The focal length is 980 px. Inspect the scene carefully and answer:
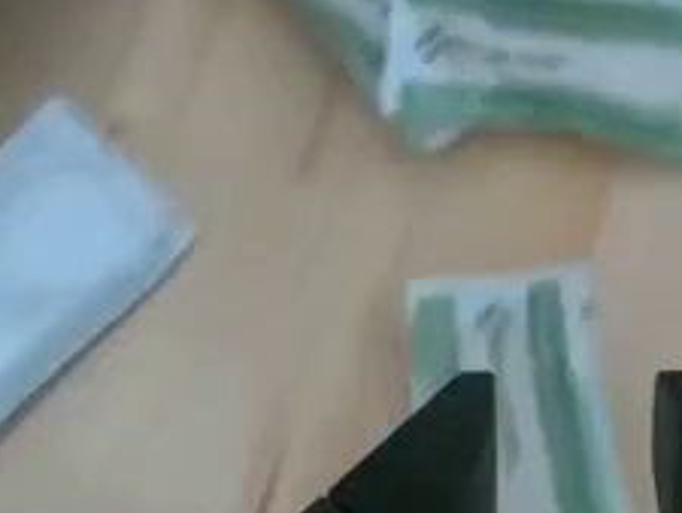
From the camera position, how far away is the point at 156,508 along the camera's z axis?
0.163 metres

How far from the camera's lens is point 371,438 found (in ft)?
0.539

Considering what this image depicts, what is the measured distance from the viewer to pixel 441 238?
0.171m

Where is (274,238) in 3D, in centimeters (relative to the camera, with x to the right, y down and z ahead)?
(-1.1, -0.3, 17.1)

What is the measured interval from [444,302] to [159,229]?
4.9 centimetres

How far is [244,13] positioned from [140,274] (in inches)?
1.96

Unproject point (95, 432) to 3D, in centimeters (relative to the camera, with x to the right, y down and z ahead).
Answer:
(-3.8, 2.8, 16.5)

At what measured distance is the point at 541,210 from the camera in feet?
0.564

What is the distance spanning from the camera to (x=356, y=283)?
17.0cm

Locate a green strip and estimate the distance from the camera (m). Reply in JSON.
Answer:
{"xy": [541, 493], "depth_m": 0.160}

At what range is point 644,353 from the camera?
0.547 ft

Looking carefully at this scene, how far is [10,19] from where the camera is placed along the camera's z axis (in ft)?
0.588

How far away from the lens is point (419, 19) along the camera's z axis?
0.532ft

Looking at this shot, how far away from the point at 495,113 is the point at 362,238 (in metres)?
0.031

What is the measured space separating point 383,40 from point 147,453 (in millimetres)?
78
